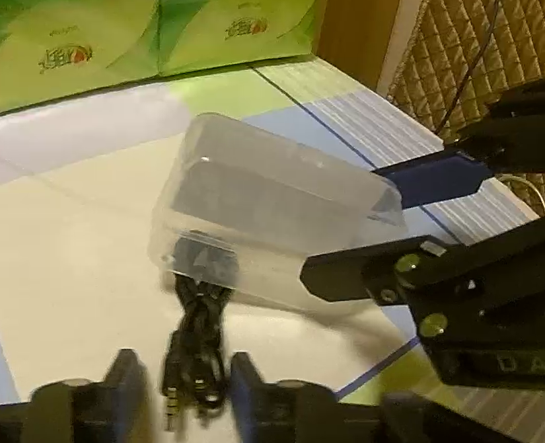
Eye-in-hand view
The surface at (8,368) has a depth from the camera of 155 millimeters.
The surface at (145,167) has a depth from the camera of 256 millimeters.
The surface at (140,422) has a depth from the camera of 153 millimeters.
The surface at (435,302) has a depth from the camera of 132 millimeters.
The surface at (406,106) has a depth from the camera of 804 millimeters.
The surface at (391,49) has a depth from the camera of 870 millimeters.
